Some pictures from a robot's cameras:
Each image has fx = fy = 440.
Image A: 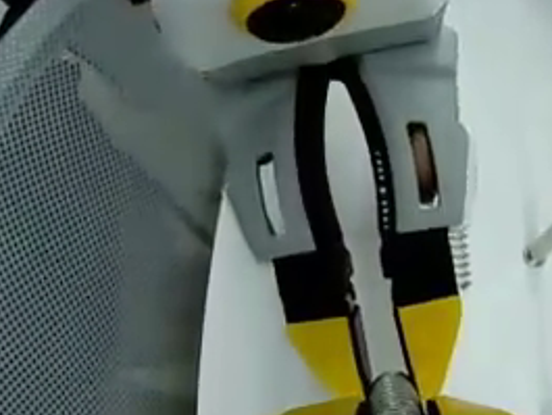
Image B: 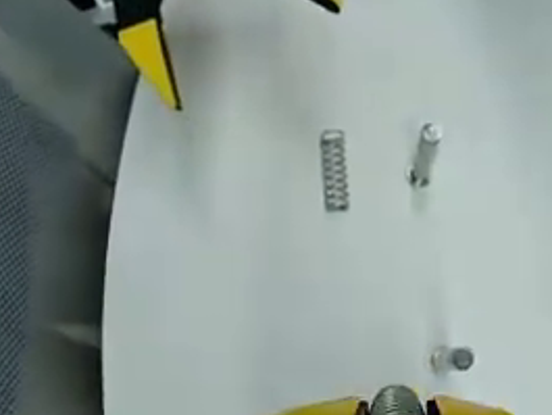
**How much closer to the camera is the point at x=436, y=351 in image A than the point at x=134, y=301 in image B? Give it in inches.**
5.7 in

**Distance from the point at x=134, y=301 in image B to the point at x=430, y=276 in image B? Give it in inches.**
Roughly 7.4 in

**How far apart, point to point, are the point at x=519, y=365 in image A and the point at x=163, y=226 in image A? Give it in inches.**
Roughly 10.3 in

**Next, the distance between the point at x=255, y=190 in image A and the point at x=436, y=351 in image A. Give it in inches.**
Roughly 3.1 in

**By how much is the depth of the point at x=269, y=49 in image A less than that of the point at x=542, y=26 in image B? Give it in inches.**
7.6 in

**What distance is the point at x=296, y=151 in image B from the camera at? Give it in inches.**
Roughly 11.6 in

